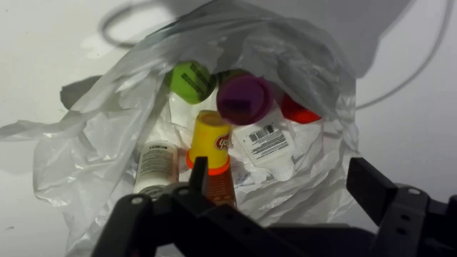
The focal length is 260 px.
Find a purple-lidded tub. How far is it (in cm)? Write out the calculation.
Position in the image: (245, 100)
Edges: (218, 91), (270, 109)
Apparent span = sqrt((270 - 218)^2 + (109 - 91)^2) = 55 px
Actual span ≈ 5.0 cm
Depth = focal length * actual span / apparent span = 260 * 5.0 / 55 = 23.6 cm
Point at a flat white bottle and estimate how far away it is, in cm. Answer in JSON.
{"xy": [266, 144], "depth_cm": 29.2}
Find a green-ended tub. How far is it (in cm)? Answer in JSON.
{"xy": [190, 82], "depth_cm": 21.8}
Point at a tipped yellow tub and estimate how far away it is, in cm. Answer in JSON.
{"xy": [210, 139], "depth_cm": 26.9}
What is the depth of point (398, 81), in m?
0.316
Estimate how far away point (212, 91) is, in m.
0.237
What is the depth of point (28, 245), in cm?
40.2
